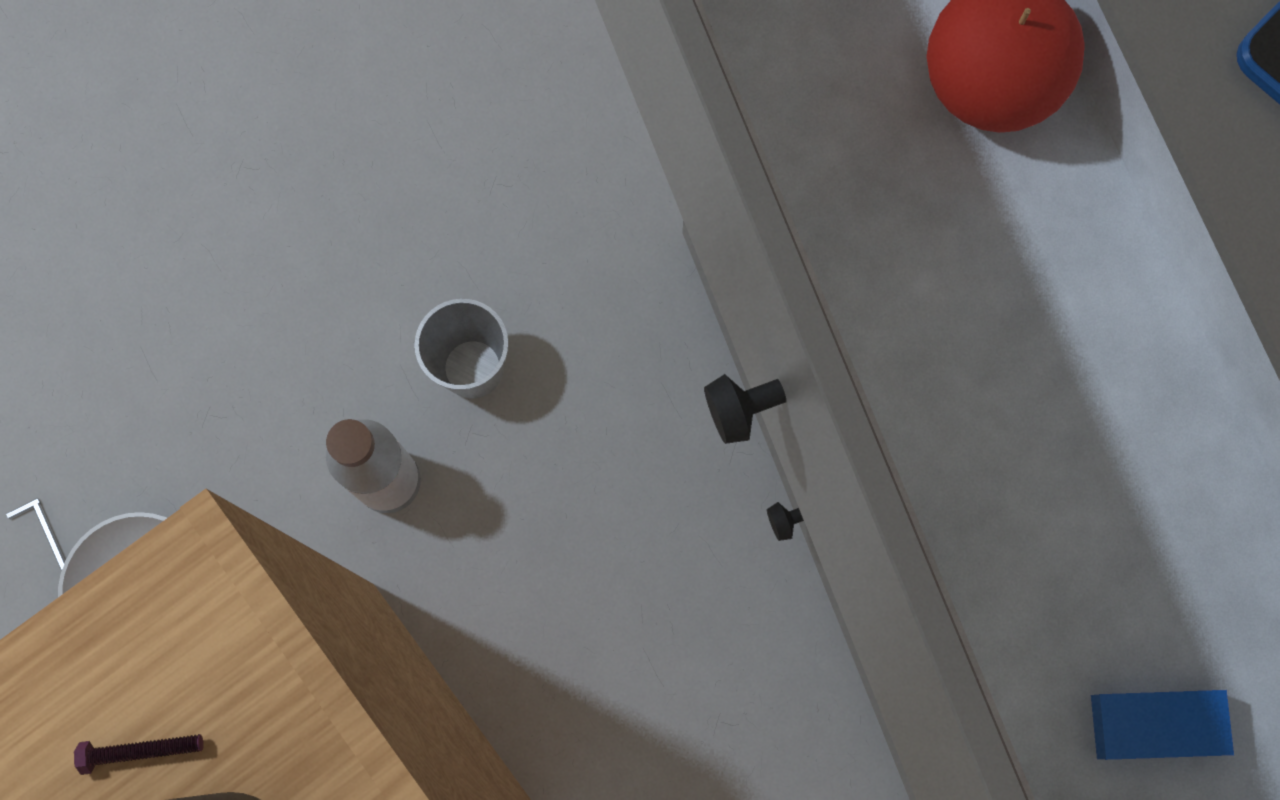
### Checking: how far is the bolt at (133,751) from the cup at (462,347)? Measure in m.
Somewhere around 0.549 m.

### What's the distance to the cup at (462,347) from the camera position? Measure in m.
About 1.178 m from the camera.

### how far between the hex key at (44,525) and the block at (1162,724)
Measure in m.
Approximately 0.845 m.

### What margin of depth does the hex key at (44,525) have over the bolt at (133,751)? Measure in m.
About 0.476 m further away.

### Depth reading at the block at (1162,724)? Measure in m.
Close to 0.625 m.

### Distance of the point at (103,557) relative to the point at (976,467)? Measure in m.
They're about 0.731 m apart.

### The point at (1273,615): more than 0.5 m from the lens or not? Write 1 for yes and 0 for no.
1

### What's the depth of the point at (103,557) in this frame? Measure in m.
Close to 1.138 m.

